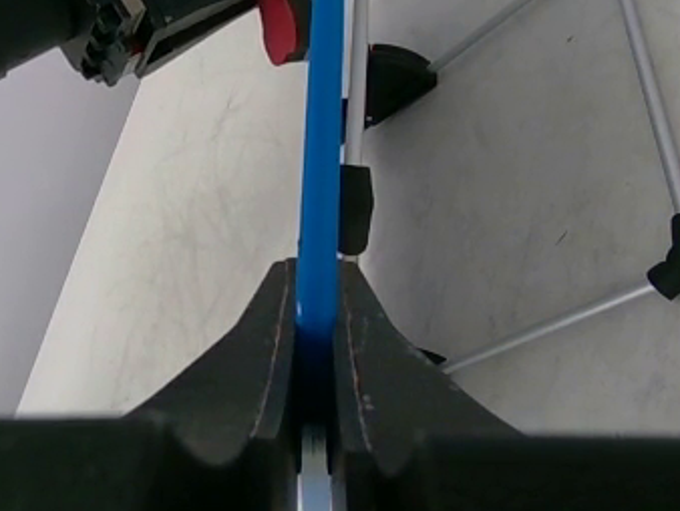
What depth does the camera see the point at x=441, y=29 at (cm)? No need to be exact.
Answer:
It's 38 centimeters away.
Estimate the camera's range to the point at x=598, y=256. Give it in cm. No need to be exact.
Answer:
Estimated at 26 centimeters.
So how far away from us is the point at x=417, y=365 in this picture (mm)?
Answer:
97 millimeters, roughly.
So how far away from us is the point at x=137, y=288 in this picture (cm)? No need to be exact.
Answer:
The point at x=137, y=288 sits about 60 centimeters away.
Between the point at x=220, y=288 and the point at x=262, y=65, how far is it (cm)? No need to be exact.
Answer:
About 17 centimeters, straight-line.
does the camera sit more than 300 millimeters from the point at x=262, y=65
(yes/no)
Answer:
Yes
